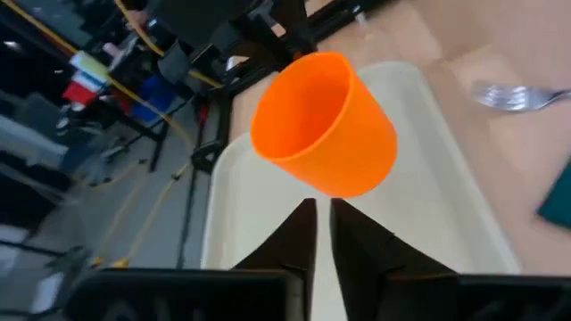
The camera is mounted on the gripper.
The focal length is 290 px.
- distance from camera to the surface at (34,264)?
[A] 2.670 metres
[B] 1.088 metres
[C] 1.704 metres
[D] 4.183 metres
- [A]
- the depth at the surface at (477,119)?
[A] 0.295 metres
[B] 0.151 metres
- [A]
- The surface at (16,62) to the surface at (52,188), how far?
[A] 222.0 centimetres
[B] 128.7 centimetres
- [B]
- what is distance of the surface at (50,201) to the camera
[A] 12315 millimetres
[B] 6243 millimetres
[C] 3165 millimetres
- [C]
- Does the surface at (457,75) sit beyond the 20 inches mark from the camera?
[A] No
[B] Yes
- [A]
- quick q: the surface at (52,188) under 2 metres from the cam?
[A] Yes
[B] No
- [B]
